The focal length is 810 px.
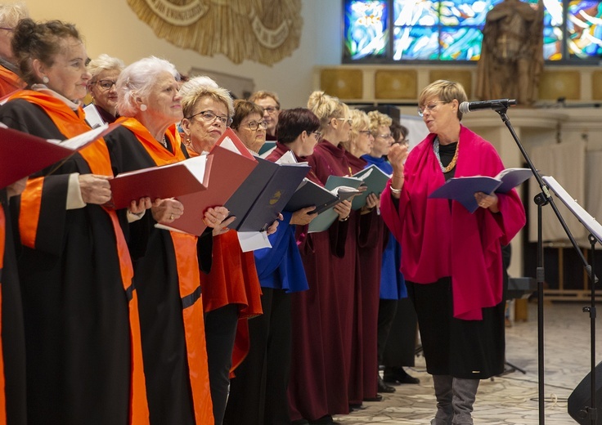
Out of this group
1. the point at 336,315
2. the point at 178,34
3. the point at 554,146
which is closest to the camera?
the point at 336,315

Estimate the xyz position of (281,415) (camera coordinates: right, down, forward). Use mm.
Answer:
(-99, 1047, 4191)

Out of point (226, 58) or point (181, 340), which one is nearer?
point (181, 340)

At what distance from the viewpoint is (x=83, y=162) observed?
2.74 meters

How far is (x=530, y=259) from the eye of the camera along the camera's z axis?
11977 mm

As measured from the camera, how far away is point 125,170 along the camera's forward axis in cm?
292

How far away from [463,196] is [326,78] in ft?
28.2

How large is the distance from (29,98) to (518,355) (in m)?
5.79

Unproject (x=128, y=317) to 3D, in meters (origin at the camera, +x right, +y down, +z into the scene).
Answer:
(-0.58, 0.35, 2.72)

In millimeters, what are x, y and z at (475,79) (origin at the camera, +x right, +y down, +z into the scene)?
(2618, -1992, 12195)

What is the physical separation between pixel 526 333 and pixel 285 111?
213 inches

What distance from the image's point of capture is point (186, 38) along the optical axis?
9109 millimetres

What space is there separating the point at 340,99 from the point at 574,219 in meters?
3.81

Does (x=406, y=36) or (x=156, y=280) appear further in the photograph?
(x=406, y=36)

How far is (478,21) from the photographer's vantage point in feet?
42.0

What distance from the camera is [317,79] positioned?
12188 millimetres

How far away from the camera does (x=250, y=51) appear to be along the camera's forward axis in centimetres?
1040

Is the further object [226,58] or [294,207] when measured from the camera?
[226,58]

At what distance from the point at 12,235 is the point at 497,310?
248cm

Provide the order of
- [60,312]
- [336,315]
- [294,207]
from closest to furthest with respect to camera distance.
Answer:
[60,312]
[294,207]
[336,315]

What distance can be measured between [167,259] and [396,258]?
3.02 metres

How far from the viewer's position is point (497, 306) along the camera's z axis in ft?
13.3

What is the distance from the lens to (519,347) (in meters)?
7.87
